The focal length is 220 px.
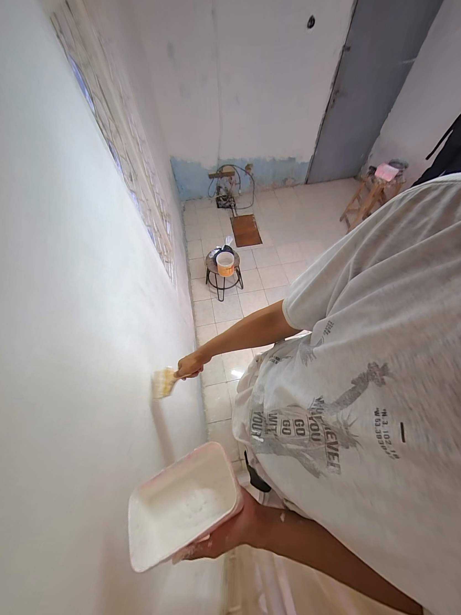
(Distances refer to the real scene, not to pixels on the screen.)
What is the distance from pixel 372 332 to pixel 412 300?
42mm

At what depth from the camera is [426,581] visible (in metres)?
0.16

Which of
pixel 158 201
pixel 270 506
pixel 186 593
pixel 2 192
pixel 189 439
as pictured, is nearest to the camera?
pixel 270 506

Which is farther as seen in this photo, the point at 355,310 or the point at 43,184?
the point at 43,184

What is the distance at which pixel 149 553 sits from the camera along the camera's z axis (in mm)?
357

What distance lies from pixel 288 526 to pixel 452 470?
0.34m

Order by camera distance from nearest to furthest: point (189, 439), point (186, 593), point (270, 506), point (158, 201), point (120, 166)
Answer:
point (270, 506), point (186, 593), point (120, 166), point (189, 439), point (158, 201)

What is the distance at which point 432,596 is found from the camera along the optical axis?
161mm

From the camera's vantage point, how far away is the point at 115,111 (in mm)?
1047

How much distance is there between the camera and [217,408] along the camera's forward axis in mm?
1881

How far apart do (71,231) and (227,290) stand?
1.77 m

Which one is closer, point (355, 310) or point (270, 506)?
point (355, 310)

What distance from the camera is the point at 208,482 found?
1.384 ft

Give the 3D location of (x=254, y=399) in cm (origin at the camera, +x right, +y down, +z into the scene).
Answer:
(4.6, 17.9, 42.2)

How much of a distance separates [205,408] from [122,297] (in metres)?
1.38

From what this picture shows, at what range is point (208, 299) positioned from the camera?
7.998 ft

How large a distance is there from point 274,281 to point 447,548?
2.42 meters

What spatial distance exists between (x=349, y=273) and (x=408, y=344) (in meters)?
0.11

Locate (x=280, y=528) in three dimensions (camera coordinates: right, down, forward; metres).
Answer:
(0.084, 0.372, 0.364)

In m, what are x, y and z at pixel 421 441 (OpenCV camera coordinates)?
(0.143, 0.100, 0.162)

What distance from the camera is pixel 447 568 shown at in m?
0.15

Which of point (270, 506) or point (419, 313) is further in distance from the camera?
point (270, 506)

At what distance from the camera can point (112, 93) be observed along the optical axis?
102.1 centimetres
